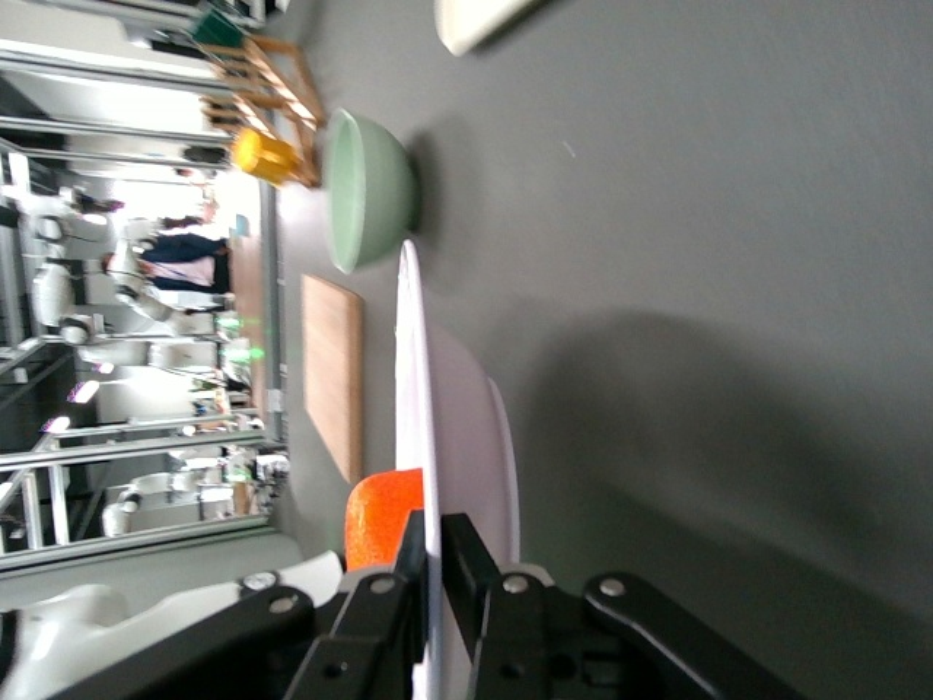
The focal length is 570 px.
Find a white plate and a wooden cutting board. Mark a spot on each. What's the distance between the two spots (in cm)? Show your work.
White plate: at (452, 423), depth: about 17.2 cm
Wooden cutting board: at (331, 309), depth: about 75.5 cm
Offset in the image plane: about 19.8 cm
Depth offset = 75.5 - 17.2 = 58.3 cm
Total distance = sqrt(offset in the image plane^2 + depth offset^2) = sqrt(19.8^2 + 58.3^2) = 61.6 cm
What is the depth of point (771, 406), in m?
0.186
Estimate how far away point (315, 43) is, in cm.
85.8
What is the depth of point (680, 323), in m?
0.220
